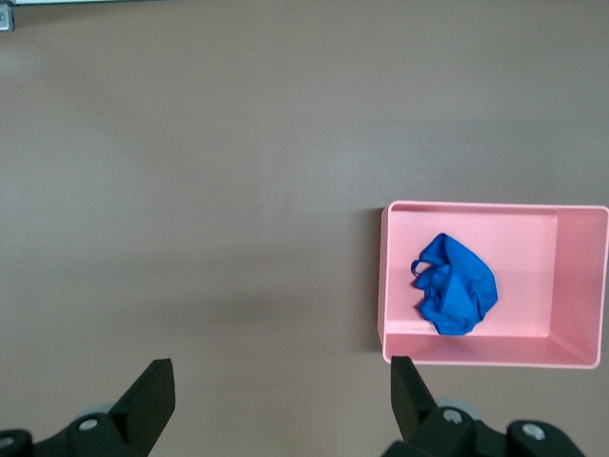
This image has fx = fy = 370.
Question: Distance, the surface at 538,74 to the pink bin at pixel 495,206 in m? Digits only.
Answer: 0.258

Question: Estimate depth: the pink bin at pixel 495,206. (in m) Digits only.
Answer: 0.543

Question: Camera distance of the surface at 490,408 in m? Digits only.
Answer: 0.656

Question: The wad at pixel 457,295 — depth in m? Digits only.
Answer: 0.590

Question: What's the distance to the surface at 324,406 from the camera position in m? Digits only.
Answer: 0.661

